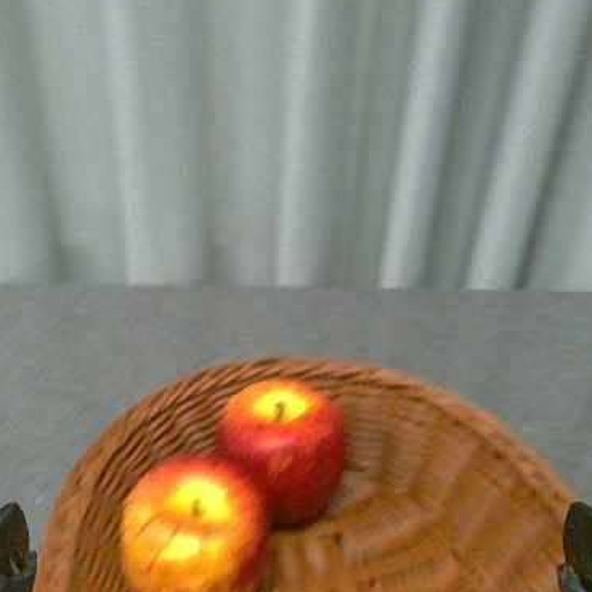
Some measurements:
> Robot self-check: advance 8 cm in gripper direction; still short of the back basket apple?
A: Yes
B: No
A
